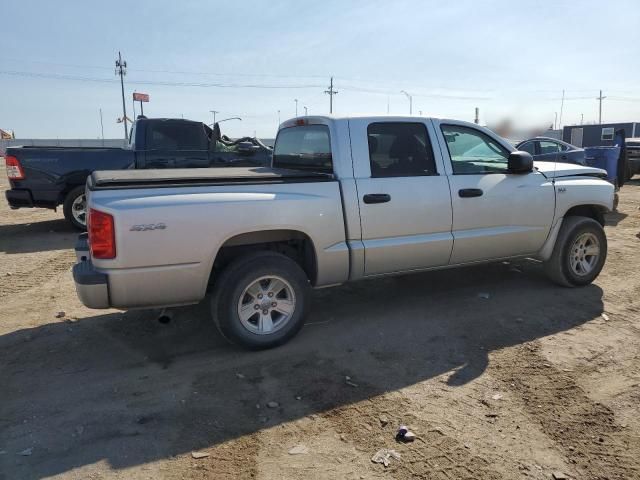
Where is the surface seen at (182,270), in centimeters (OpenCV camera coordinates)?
(-103, 23, 383)

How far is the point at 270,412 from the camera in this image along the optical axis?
11.1 feet

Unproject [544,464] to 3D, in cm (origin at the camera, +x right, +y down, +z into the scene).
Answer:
(124, 124, 282)

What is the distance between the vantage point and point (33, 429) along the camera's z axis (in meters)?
3.19

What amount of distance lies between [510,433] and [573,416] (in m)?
0.50

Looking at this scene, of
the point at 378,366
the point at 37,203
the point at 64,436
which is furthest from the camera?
the point at 37,203

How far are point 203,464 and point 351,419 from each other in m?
0.96

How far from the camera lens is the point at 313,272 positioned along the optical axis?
4.47 m

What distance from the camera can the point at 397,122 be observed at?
16.0 feet

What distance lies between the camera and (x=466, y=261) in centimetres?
516

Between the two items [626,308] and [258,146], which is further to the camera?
[258,146]

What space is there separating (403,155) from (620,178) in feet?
32.1

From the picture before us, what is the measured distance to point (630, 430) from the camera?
3.13 m

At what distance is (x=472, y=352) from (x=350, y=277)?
120cm

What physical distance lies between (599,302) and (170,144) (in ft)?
24.1

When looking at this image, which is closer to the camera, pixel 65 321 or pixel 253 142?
pixel 65 321

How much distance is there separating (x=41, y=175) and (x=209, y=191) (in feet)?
20.7

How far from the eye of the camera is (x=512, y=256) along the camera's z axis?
5.45 meters

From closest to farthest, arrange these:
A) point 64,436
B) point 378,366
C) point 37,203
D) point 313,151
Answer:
1. point 64,436
2. point 378,366
3. point 313,151
4. point 37,203

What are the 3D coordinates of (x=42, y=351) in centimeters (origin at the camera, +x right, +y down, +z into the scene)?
(-236, 95, 436)

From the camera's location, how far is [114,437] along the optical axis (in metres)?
3.11

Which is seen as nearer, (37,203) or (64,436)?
(64,436)

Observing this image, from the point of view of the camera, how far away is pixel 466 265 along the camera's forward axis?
5.23m
